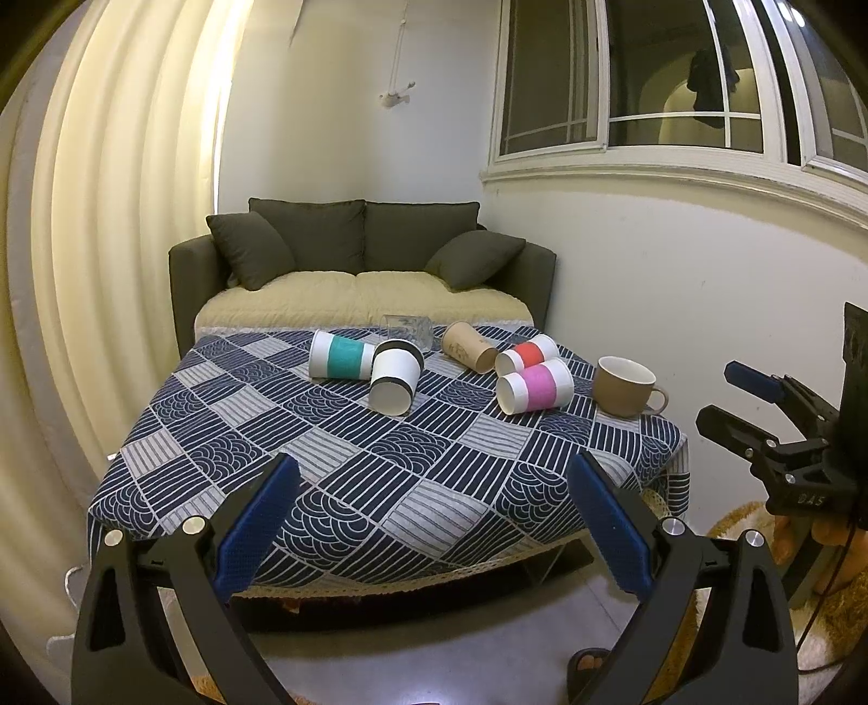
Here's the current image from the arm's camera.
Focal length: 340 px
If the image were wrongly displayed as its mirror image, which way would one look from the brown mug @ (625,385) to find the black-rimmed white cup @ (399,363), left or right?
Right.
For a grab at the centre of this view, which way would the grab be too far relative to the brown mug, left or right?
Left.
